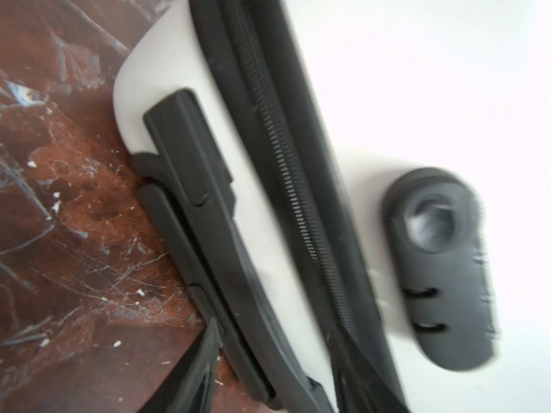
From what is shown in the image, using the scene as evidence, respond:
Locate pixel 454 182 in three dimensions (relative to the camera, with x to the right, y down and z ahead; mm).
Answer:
(58, -7, 76)

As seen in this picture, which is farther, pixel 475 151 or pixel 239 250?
pixel 239 250

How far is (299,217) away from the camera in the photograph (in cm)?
10.2

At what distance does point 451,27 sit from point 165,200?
0.135 meters

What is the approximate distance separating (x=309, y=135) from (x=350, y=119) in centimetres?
1.6

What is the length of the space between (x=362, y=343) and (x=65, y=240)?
0.501ft

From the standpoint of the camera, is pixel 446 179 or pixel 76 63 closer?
pixel 446 179

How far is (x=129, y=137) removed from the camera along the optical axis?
0.119 m

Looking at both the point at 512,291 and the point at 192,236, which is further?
the point at 192,236

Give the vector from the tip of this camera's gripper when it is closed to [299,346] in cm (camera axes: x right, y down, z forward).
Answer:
(1.5, 2.5, 3.9)

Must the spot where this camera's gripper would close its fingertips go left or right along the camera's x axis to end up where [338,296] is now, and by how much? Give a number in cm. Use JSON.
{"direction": "right", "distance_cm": 3.1}

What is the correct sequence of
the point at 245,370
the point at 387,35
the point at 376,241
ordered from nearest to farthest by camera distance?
the point at 387,35, the point at 376,241, the point at 245,370

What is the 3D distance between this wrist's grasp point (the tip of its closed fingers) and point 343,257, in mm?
44

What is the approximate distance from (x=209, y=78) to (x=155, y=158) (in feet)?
0.149

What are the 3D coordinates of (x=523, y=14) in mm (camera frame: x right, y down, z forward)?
(73, -53, 69)

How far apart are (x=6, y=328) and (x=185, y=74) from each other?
0.386 feet

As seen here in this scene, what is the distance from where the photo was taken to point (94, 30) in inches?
5.99

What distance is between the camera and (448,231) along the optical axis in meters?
0.079

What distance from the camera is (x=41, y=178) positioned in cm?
11.0

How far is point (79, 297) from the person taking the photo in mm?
112

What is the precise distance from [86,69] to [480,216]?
0.695 ft

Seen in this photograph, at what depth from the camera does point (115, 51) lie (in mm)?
163

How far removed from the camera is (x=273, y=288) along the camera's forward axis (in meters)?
0.124

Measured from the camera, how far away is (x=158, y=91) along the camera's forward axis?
10.5cm

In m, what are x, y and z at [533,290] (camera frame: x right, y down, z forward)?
(0.104, 0.032, 0.094)

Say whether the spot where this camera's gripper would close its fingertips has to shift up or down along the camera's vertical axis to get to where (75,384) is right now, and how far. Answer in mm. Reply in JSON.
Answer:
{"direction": "down", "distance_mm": 24}

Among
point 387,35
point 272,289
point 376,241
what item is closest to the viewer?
point 387,35
